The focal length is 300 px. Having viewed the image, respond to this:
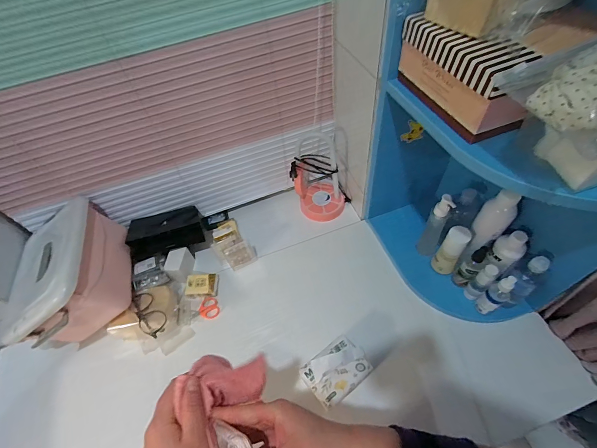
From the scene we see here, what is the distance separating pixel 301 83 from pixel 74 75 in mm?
434

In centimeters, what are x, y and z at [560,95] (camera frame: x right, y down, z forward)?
(23.3, -11.3, 26.9)

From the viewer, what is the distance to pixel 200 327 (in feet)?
2.341

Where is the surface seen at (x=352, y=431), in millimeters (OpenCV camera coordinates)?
(55, 212, 305)

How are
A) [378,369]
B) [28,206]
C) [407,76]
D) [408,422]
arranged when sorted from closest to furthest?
[407,76] → [408,422] → [378,369] → [28,206]

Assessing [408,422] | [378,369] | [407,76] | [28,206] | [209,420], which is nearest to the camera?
[209,420]

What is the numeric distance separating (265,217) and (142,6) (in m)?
0.533

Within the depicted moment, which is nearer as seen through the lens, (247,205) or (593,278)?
(593,278)

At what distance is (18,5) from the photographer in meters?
0.466

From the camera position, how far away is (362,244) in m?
0.807

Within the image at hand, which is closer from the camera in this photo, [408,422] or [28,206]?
[408,422]

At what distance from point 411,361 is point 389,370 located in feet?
0.171

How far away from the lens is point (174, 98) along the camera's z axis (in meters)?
0.643

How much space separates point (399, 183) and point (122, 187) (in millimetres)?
690

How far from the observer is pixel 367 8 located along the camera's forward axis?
0.559 m

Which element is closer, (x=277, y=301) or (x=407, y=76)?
(x=407, y=76)

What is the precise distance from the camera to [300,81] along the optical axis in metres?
0.674

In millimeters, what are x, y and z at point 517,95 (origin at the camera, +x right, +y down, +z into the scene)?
(250, -146, 346)

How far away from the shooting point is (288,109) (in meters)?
0.734

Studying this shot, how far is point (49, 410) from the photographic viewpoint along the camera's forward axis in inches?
24.88

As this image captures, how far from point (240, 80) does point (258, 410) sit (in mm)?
622

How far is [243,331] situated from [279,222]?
1.050 ft

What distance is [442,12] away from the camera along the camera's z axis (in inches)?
15.93
